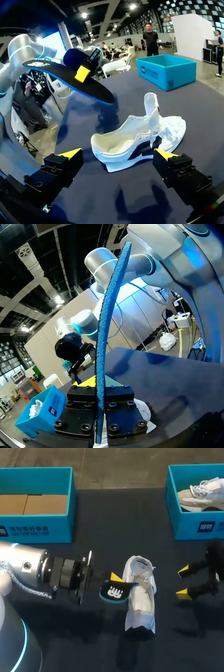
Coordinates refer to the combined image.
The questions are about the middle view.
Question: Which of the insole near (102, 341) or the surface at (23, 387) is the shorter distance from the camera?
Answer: The insole near (102, 341)

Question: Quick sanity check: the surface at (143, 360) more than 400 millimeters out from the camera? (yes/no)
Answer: Yes

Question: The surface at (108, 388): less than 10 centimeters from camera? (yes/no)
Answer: Yes

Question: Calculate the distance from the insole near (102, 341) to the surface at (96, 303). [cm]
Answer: 217.4 centimeters

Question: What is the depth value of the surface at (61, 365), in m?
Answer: 2.236 meters

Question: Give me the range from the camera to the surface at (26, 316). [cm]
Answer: 525.4 centimeters

